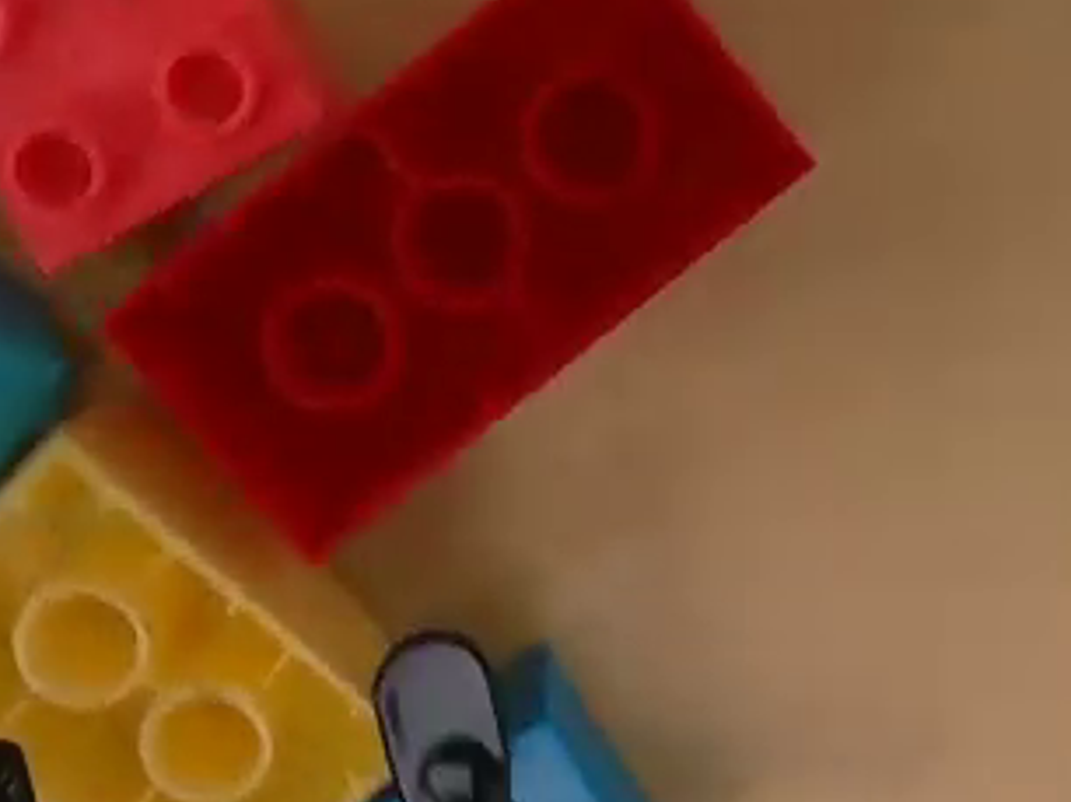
Q: If I tell a helper to swap the square red block at (92,29) with the long red block at (575,141), in which direction would they carry the square red block at (92,29) across the image, left or right?
Options: left | right
A: right
Q: Counting sideways only, which of the yellow block at (117,621) or the long red block at (575,141) sits farther from the left side of the frame?
Options: the yellow block | the long red block
A: the long red block
